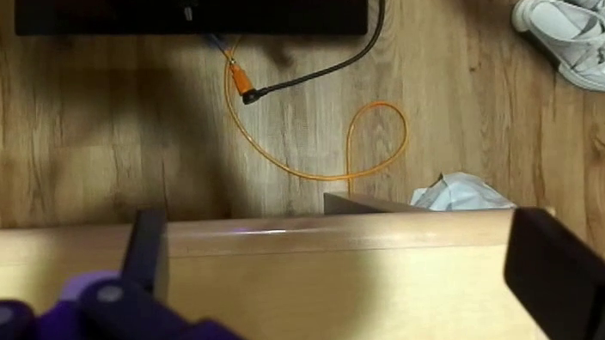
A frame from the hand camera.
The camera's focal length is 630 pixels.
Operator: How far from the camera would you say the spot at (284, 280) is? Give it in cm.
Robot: 50.1 cm
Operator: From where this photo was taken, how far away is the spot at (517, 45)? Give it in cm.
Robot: 133.6 cm
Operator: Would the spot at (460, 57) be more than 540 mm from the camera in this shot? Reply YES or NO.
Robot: YES
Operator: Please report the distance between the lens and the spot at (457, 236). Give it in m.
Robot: 0.516 m
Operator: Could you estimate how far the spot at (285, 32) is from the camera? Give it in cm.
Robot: 119.8 cm
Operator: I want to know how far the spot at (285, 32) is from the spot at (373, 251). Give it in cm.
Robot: 76.7 cm
